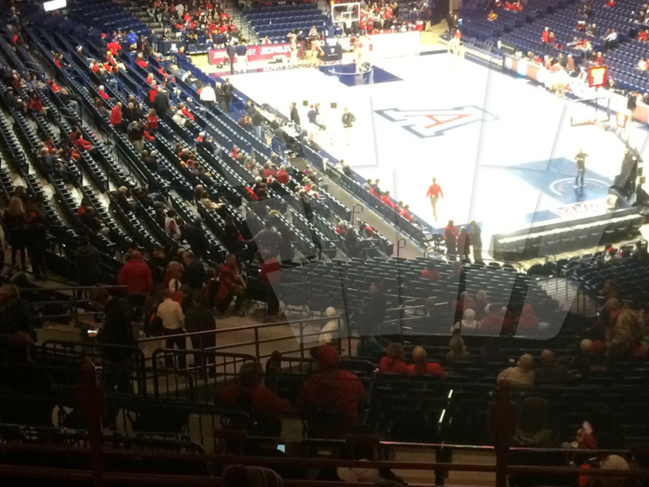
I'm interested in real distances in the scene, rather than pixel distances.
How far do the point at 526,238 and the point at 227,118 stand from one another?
9.06m

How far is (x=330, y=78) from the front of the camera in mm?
33657

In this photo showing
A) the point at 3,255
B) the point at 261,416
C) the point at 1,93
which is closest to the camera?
the point at 261,416

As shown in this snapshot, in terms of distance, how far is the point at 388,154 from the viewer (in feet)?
82.6

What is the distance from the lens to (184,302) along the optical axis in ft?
40.6

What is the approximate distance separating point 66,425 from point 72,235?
8532mm

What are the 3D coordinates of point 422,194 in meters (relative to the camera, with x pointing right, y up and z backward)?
(2.19, 1.10, -22.34)

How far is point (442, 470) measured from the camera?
554cm

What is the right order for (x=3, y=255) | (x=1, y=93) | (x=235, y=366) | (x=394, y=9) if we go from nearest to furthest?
(x=235, y=366), (x=3, y=255), (x=1, y=93), (x=394, y=9)

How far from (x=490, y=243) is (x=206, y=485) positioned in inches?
592

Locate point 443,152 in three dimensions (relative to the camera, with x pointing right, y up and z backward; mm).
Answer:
(3023, 2319, -25385)

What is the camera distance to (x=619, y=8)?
33.7 metres

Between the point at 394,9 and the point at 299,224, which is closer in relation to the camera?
the point at 299,224

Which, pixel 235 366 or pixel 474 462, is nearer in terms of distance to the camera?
pixel 474 462

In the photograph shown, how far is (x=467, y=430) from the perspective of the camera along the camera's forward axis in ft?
24.8

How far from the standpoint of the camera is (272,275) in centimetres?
1426

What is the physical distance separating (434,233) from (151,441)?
1376 cm

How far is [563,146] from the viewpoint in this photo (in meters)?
25.7

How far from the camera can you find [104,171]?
19161 mm

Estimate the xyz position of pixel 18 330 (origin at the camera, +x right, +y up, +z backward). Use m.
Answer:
(-2.65, -0.75, -9.17)

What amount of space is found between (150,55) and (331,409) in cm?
2437

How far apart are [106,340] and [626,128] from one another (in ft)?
65.9

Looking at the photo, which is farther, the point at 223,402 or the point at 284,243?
the point at 284,243
